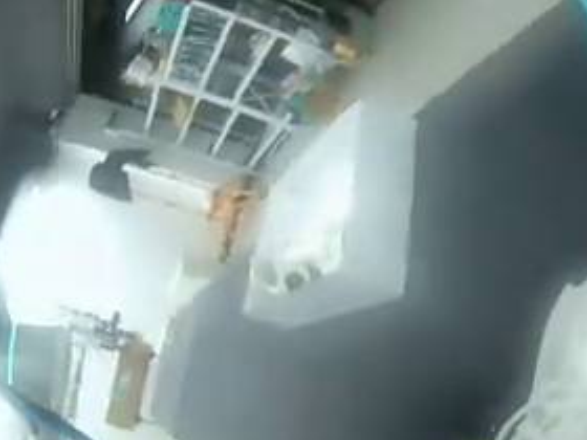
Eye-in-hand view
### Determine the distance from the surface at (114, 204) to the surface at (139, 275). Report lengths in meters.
A straight line from the surface at (114, 204) to the surface at (139, 275) would be 0.90m long.

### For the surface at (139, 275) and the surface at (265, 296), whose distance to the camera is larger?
Comparing how far the surface at (139, 275) and the surface at (265, 296) are from the camera, the farther is the surface at (139, 275).

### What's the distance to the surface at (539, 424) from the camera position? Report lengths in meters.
The z-distance from the camera to the surface at (539, 424) is 0.21m.

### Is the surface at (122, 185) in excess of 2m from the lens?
Yes

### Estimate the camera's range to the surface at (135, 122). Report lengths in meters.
Seen from the camera, the surface at (135, 122) lies at a depth of 5.27m.

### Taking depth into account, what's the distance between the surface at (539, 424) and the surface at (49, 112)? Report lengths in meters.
Taking depth into account, the surface at (539, 424) and the surface at (49, 112) are 5.87m apart.

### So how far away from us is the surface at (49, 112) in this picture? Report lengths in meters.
The depth of the surface at (49, 112) is 4.89m.

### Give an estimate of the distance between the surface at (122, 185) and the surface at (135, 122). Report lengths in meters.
In the real scene, the surface at (122, 185) and the surface at (135, 122) are separated by 0.92m, point to point.

